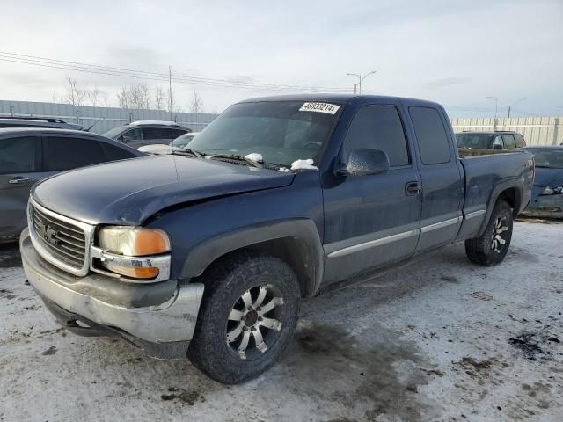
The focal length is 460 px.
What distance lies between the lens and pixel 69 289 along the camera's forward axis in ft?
8.34

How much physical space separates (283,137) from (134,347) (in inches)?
74.7

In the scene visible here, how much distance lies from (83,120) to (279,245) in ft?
92.6

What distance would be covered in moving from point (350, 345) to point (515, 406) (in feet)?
3.76

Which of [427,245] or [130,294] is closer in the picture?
[130,294]

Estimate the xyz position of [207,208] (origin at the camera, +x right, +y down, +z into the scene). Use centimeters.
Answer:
(-41, -1, 255)

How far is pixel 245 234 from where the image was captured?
267 centimetres

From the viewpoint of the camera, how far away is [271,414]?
2.62 metres

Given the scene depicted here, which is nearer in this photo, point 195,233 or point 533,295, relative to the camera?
point 195,233

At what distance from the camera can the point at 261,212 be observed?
2.77 meters

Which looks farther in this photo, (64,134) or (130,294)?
(64,134)

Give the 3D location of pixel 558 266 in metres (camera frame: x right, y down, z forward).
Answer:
(3.36, 0.68, 5.59)

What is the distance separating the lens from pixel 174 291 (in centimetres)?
243

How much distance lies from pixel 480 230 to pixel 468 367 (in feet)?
7.80

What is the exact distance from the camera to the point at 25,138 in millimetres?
5484

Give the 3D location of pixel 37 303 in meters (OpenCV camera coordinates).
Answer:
(-2.12, 0.81, 4.00)

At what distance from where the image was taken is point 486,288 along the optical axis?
189 inches

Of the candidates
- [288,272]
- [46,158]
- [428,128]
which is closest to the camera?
[288,272]

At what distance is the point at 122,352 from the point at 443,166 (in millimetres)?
3215

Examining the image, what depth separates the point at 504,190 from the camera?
17.8 ft

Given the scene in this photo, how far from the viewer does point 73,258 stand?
8.63 ft

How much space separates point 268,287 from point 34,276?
1450 mm

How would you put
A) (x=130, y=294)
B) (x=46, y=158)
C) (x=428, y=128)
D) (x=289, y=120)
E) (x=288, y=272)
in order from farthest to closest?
(x=46, y=158) > (x=428, y=128) > (x=289, y=120) > (x=288, y=272) > (x=130, y=294)
